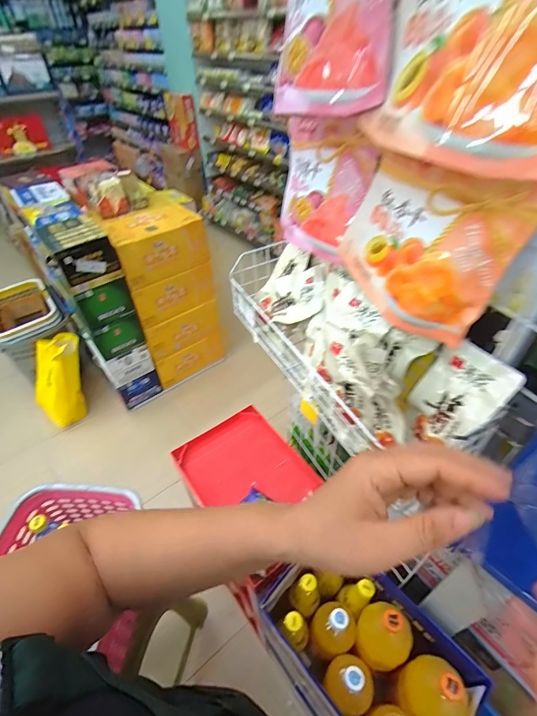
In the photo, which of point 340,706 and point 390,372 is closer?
point 390,372

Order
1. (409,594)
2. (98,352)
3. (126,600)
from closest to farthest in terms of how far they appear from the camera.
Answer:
1. (126,600)
2. (409,594)
3. (98,352)

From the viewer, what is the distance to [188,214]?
5.047 ft

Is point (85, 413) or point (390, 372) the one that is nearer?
point (390, 372)

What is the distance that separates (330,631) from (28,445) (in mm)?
1680

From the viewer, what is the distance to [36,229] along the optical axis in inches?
58.24

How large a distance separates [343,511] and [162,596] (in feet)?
0.620

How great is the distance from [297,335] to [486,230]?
0.280 meters

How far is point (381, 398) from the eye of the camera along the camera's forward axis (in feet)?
1.161

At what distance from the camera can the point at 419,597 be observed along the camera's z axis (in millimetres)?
644

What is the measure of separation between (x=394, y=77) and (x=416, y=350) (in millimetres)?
230

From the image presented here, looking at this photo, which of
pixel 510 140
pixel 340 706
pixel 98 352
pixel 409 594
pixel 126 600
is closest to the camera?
pixel 510 140

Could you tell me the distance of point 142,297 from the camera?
1.548 m

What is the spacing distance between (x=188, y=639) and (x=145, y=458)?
897 mm

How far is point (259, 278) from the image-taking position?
573 millimetres

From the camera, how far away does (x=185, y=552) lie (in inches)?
10.57

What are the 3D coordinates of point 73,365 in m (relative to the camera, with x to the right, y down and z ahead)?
(-0.902, 0.037, 1.652)

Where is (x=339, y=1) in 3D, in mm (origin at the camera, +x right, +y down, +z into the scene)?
(55, -276, 277)

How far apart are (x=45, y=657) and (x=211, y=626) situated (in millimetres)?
1230

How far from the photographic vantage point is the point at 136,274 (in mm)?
1469

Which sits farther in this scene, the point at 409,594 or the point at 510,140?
the point at 409,594

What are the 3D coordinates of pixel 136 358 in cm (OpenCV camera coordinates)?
(-61.8, 0.4, 167.6)

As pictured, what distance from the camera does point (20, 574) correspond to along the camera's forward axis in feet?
0.790
